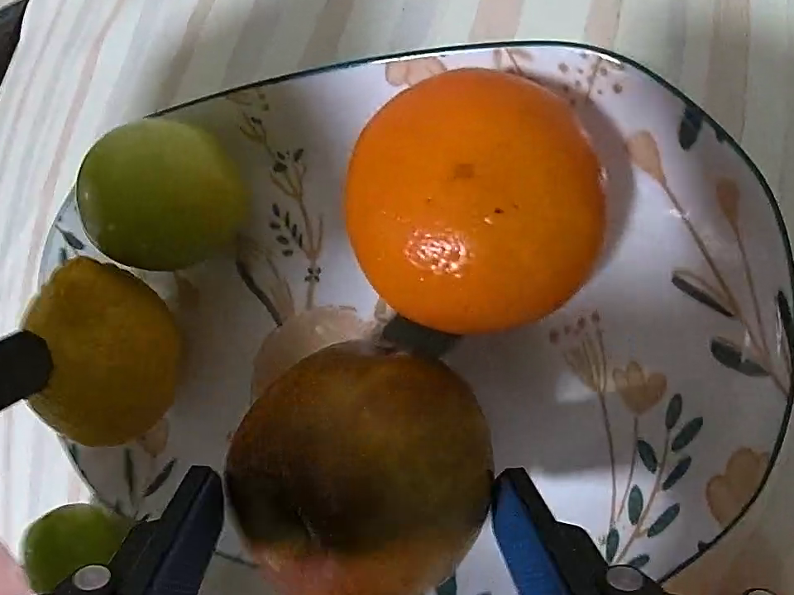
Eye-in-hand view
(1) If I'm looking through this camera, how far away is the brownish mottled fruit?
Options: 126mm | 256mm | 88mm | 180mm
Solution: 88mm
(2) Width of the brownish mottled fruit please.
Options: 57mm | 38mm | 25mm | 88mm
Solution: 57mm
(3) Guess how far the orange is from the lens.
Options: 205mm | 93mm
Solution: 93mm
